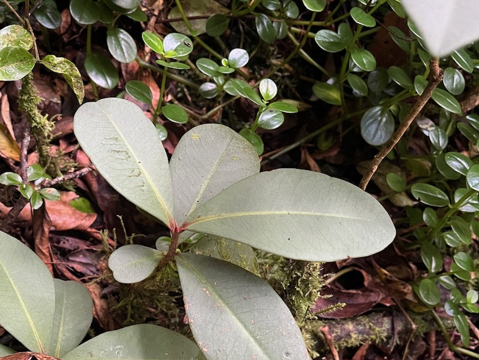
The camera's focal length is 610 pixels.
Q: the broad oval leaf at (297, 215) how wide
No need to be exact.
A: 45 millimeters
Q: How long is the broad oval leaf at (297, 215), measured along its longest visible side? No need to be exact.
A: 100 millimeters
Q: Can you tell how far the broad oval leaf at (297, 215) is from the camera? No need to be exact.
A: 309 millimeters
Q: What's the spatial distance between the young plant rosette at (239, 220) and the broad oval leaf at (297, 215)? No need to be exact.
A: 30 millimeters
